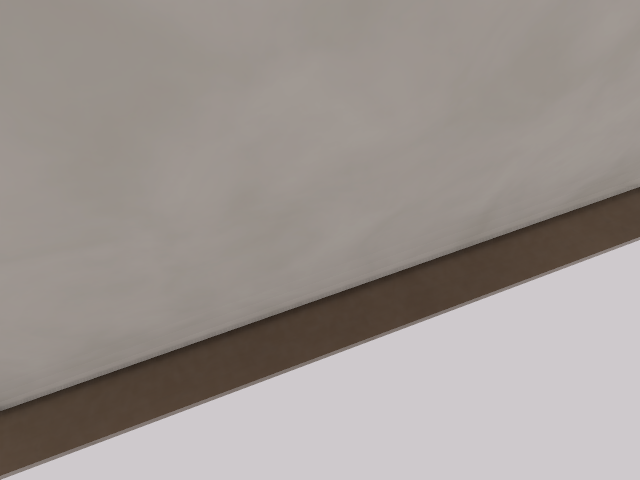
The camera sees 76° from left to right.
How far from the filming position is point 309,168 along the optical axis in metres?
0.875

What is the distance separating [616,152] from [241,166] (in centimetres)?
128.9

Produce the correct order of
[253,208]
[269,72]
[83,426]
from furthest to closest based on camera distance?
[83,426] > [253,208] > [269,72]

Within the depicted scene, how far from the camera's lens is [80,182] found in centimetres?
69.3

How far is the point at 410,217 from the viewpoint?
123.7cm

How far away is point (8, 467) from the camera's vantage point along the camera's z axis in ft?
4.219

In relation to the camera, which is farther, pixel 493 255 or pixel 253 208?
pixel 493 255

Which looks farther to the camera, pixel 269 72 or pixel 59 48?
pixel 269 72

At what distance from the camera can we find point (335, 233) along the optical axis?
115.6cm

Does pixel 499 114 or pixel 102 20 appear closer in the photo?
pixel 102 20

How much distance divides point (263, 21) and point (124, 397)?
130.0 cm

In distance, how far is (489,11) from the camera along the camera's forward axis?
695mm

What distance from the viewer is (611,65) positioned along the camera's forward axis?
94.9cm

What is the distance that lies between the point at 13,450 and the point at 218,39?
1466 millimetres

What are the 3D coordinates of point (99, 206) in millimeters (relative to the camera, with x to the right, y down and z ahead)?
(-405, -62, 754)

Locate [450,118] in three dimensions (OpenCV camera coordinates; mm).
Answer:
(287, -267, 902)

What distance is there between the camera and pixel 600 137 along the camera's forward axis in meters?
1.238

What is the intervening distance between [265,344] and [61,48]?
1.137 m

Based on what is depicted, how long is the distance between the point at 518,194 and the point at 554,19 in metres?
0.704

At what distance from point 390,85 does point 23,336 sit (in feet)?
3.473

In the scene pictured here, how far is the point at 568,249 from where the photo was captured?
1623 mm

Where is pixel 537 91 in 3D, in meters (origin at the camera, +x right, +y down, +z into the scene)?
(0.494, -0.337, 0.932)

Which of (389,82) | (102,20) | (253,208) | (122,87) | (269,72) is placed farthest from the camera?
(253,208)
